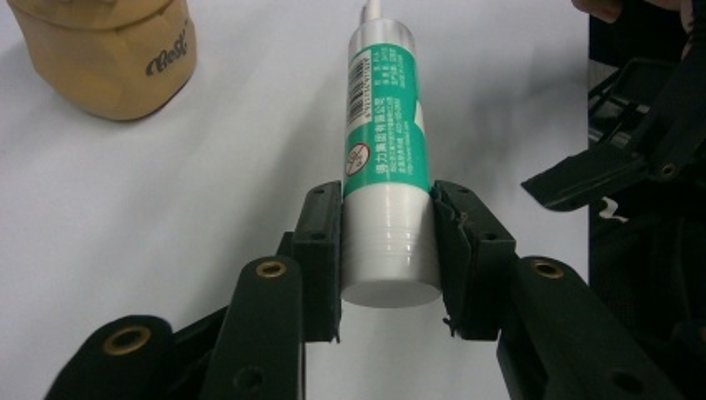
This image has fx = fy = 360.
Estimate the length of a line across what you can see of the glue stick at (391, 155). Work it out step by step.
Actual span ≈ 2.0 cm
Edge pixels: (345, 155), (425, 155)
Span in the image = 425 - 345 = 80 px
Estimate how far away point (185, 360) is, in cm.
6.4
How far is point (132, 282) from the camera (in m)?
0.17
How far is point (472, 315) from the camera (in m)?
0.07
